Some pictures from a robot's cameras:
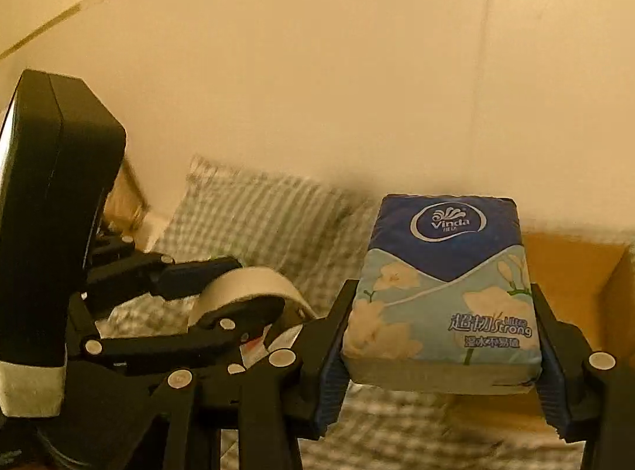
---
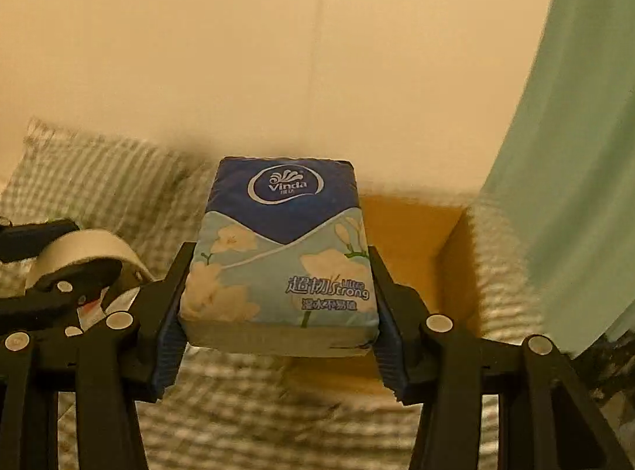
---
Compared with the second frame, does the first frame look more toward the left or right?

left

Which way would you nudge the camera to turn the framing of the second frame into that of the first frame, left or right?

left

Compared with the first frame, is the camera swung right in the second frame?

yes

